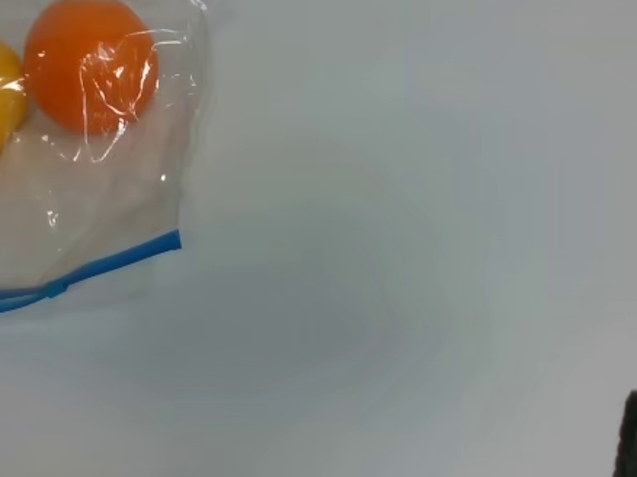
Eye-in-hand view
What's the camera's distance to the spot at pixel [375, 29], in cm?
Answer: Approximately 55.0 cm.
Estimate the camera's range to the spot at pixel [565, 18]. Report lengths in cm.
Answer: Approximately 55.1 cm.
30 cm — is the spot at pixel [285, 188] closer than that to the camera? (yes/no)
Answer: No.
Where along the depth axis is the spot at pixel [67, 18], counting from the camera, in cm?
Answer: Approximately 47.9 cm.
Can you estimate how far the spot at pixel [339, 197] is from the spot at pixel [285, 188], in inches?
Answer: Approximately 1.2 in.
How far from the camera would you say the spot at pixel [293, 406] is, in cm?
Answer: Approximately 38.2 cm.
